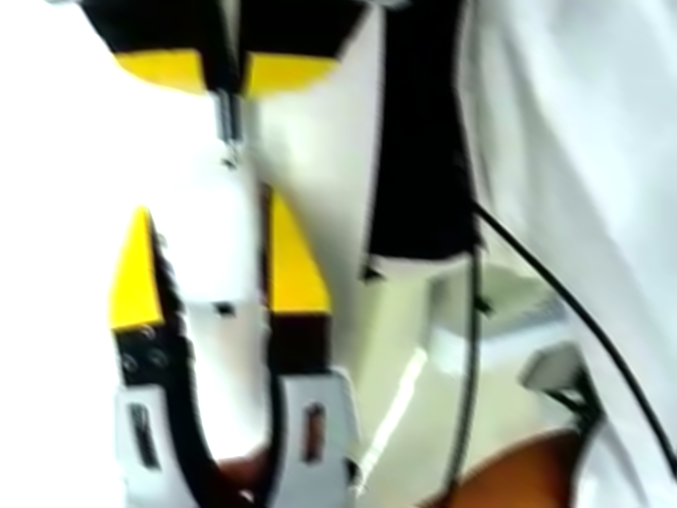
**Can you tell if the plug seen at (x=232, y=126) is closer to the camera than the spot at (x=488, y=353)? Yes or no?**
yes

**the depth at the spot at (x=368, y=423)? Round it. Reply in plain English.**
In this image, the depth of the spot at (x=368, y=423) is roughly 184 cm.

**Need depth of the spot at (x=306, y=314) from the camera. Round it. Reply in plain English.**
The range from the camera to the spot at (x=306, y=314) is 14 cm.

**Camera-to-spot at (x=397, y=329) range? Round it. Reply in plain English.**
Relative to the camera, the spot at (x=397, y=329) sits at a depth of 145 cm.

